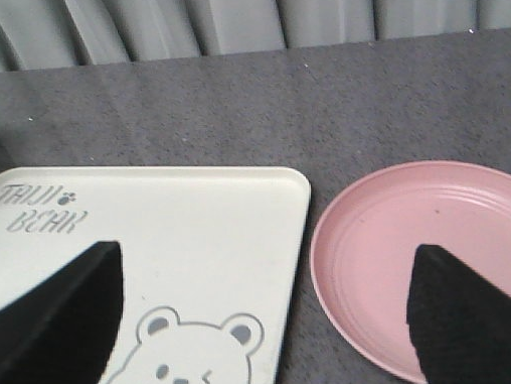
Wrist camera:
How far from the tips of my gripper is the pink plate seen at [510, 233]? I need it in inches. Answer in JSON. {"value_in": 13.4}
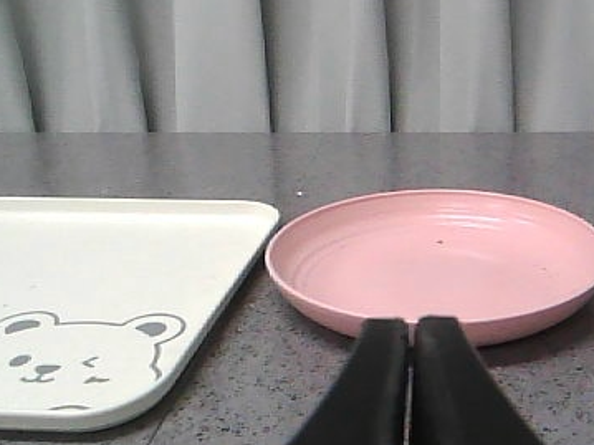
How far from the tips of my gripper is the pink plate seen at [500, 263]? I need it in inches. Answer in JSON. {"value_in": 15.4}
